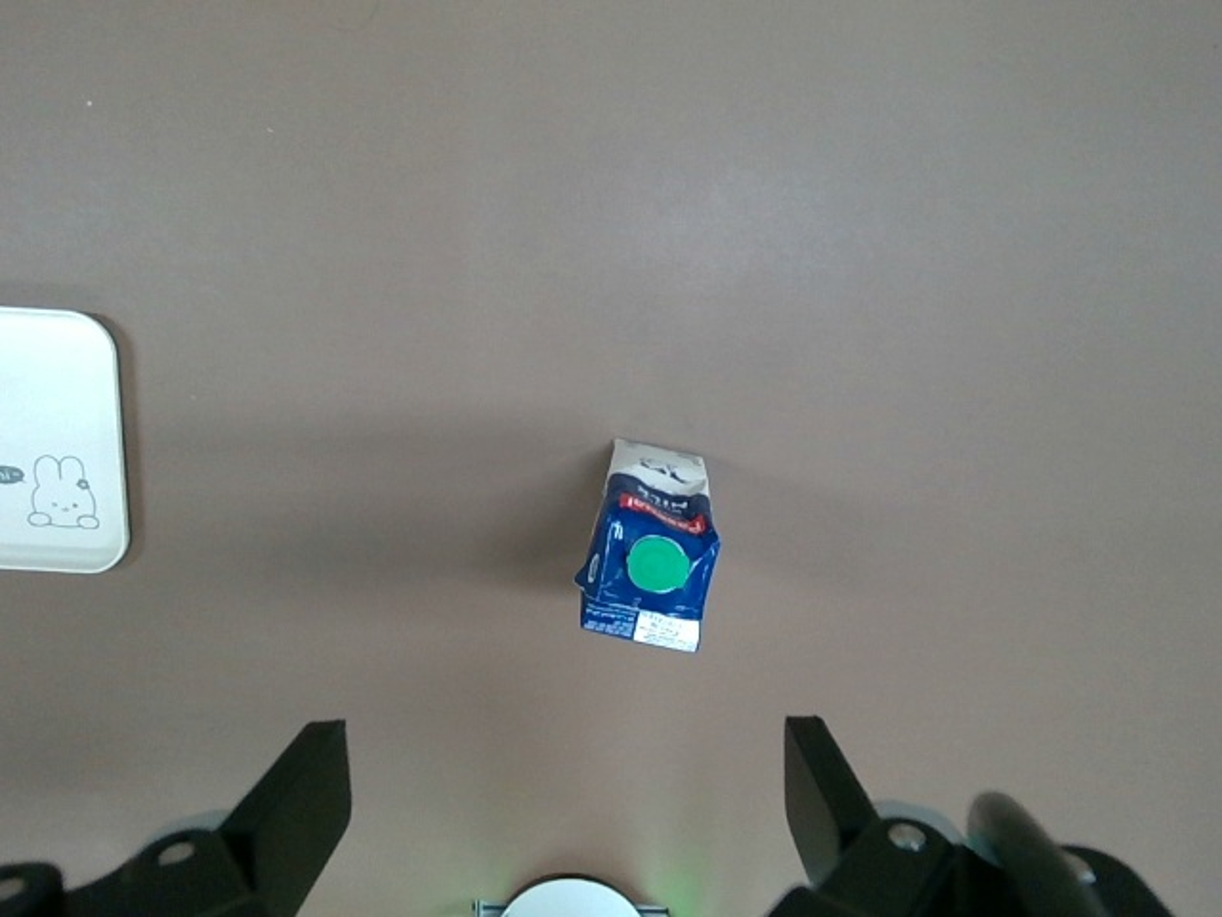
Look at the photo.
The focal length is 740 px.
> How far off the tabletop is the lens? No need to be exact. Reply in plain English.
It's 606 mm up.
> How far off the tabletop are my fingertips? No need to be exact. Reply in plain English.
The drop is 458 mm.
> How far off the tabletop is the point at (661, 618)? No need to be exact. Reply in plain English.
It's 203 mm up.
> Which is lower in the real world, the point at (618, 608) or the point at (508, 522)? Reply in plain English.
The point at (508, 522) is lower.
